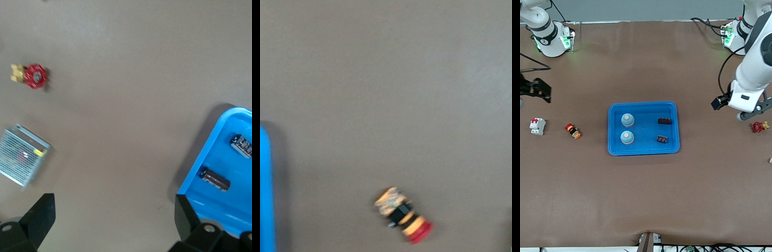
What depth does the camera see the point at (367, 217) at?
A) 38.0 cm
B) 56.7 cm
C) 84.7 cm
D) 126.6 cm
Answer: B
Checking: how far is the point at (415, 42) from my camera right now?
A) 98.8 cm
B) 56.3 cm
C) 304.6 cm
D) 173.5 cm
Answer: B
Let me know whether the point at (387, 91) is farther from the camera than 100 cm.
A) Yes
B) No
Answer: B
Estimate the real-world distance between the point at (411, 17) and the point at (387, 91).
A) 9.9 cm
B) 18.4 cm
C) 34.3 cm
Answer: A
what depth is the point at (448, 130) at
A) 113.5 cm
B) 56.3 cm
Answer: B
How far away from the viewer does the point at (411, 17) sit?
A) 105.3 cm
B) 197.2 cm
C) 56.3 cm
Answer: C
In this picture, how far from the camera is the point at (294, 2)?
A) 38.5 cm
B) 56.5 cm
C) 83.1 cm
Answer: B
